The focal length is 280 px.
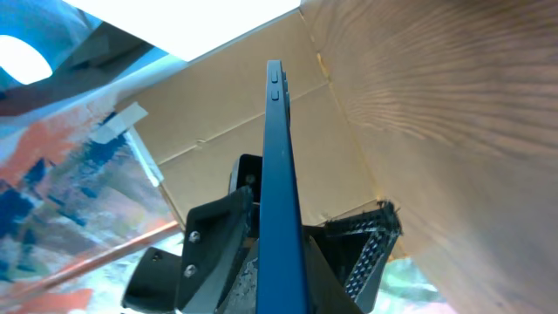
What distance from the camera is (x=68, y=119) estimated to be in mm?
803

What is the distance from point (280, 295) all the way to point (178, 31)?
64.5cm

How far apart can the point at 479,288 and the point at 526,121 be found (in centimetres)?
34.5

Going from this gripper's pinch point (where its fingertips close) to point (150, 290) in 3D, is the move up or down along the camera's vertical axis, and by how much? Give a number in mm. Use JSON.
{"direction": "down", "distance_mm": 75}

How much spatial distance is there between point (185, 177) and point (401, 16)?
2.330 ft

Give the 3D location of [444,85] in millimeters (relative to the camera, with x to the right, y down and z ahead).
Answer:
(167, -70, 279)

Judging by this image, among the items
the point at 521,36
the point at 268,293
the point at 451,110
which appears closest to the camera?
the point at 268,293

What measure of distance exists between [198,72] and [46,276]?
0.818m

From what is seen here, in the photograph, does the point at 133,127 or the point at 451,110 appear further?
the point at 133,127

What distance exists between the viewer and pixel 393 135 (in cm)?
49.3

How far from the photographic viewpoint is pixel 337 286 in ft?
0.215

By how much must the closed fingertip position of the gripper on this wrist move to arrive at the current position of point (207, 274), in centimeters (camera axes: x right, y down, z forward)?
(-3.3, 2.3, 4.2)

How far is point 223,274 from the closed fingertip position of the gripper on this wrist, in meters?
0.048

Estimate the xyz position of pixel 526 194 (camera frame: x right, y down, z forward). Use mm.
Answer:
(212, 33, 237)

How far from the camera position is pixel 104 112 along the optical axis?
80.1cm

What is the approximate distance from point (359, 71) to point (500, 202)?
32.0cm

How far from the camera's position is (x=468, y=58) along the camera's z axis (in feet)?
0.753

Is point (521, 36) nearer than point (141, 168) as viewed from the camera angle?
Yes

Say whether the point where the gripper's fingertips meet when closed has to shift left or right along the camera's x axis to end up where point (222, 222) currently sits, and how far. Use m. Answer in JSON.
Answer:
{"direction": "left", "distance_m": 0.027}

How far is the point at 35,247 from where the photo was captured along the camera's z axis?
0.882m

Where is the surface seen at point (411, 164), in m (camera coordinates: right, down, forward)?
(0.226, 0.015, 0.474)

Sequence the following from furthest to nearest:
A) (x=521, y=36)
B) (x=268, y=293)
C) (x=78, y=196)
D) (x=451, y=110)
(x=78, y=196) > (x=451, y=110) > (x=521, y=36) > (x=268, y=293)

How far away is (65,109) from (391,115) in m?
0.859

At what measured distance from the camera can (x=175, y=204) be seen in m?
0.857

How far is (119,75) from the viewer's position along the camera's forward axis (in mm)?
784

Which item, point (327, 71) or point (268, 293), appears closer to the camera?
point (268, 293)

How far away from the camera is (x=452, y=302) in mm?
608
